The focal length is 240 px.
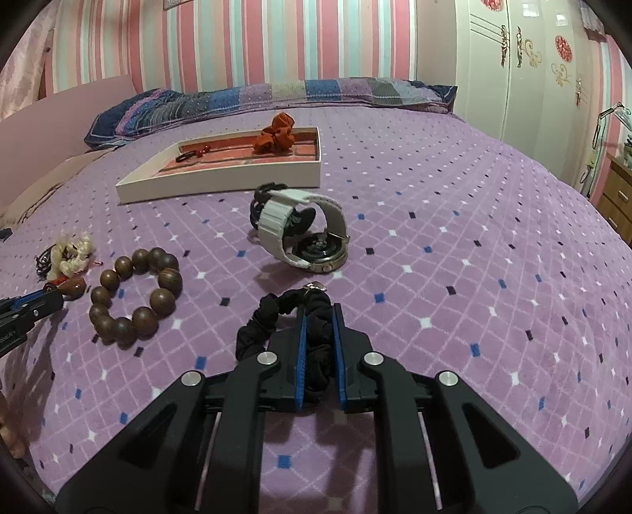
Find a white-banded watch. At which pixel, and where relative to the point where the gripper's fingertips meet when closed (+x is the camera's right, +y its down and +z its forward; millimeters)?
(304, 232), offset (-10, -53, 82)

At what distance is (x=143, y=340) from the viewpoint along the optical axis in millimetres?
128

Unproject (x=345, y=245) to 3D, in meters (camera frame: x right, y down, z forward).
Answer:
(0.024, -0.005, 0.189)

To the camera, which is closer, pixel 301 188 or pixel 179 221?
pixel 179 221

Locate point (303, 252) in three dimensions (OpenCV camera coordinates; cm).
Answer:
(-0.9, 0.0, 18.3)

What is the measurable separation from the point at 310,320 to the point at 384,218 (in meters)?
0.15

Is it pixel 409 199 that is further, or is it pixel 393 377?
pixel 409 199

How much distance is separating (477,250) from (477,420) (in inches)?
6.94

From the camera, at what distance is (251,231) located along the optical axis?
0.22 meters

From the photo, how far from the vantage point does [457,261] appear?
0.17m

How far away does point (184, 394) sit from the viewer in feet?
0.19

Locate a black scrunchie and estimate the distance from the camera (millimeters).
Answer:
(268, 320), 121 millimeters

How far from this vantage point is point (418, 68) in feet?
4.22

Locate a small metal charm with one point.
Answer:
(314, 285)

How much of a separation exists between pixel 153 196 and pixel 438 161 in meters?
0.48

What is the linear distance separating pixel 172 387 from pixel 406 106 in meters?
1.34

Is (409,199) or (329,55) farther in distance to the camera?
(329,55)

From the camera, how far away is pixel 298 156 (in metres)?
0.40

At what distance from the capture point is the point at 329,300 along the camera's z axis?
0.12 m

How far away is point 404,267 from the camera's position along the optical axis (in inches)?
6.86
